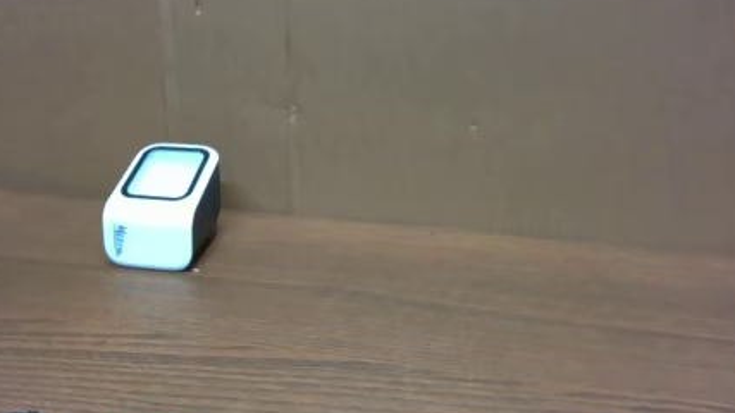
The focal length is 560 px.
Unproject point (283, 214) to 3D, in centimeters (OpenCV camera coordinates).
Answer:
(-10.1, 1.0, 65.9)

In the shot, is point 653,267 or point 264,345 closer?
point 264,345

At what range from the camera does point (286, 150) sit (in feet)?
2.067

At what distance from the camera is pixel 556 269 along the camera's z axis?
0.560m

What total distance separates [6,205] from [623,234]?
0.713m

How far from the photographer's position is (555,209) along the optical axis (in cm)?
61.7

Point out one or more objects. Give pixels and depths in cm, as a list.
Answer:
- scanner (164,205): 50.0 cm

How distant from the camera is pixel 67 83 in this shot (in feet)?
2.078

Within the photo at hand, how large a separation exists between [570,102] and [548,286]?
18.5 centimetres

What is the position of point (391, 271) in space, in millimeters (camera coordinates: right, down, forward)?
(22, 62, 537)

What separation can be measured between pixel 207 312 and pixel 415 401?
19.1cm

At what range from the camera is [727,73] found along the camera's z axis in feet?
1.804

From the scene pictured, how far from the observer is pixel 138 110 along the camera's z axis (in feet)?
2.083

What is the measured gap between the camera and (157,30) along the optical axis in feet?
1.959

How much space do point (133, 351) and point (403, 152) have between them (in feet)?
1.133

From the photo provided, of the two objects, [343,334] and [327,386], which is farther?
[343,334]

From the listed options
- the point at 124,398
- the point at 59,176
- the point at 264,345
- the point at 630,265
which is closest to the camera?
the point at 124,398

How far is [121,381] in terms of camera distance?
0.366 metres
